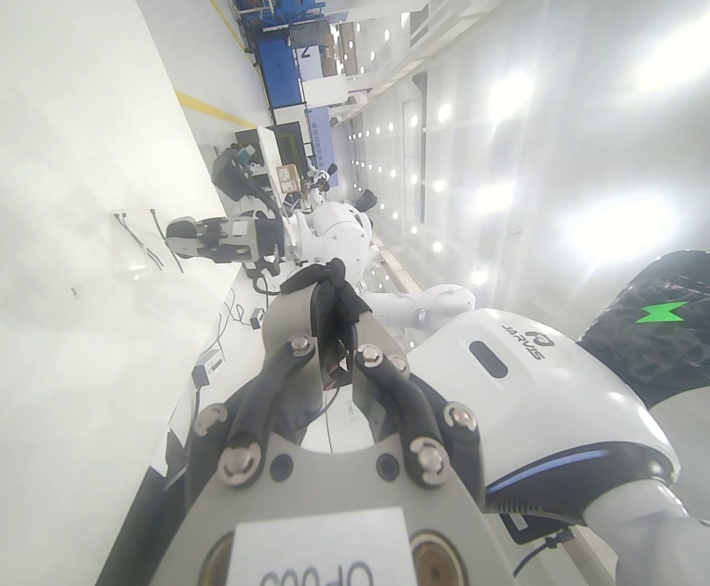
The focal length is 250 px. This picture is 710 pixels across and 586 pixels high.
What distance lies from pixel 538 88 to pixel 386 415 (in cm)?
491.5

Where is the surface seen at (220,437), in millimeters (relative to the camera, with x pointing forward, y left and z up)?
(71, 35, -42)

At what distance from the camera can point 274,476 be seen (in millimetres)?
59

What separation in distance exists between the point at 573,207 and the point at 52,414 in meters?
4.48

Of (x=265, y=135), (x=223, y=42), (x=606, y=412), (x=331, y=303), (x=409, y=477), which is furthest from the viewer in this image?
(x=223, y=42)

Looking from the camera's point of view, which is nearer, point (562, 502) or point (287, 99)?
point (562, 502)

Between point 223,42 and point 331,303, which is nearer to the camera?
point 331,303

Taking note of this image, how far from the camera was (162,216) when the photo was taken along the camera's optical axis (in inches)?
17.15

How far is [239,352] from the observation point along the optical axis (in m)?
2.15

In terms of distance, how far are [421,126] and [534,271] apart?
3909 mm

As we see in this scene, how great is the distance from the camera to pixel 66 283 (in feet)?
0.85

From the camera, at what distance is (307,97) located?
533.5cm

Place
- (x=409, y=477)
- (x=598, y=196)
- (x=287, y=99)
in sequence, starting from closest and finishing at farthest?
(x=409, y=477), (x=598, y=196), (x=287, y=99)

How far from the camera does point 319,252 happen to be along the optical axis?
1.237 ft

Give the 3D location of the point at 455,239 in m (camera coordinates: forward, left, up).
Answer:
(5.161, -2.385, 1.078)

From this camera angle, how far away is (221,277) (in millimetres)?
616

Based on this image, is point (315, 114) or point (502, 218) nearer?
point (502, 218)

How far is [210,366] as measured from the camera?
5.109 feet

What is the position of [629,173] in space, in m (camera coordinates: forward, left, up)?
(2.623, -3.057, 1.247)

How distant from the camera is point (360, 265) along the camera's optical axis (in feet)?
1.39

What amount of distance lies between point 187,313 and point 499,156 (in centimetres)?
496.0

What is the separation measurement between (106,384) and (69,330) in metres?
0.07

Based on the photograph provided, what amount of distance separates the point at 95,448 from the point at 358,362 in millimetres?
336
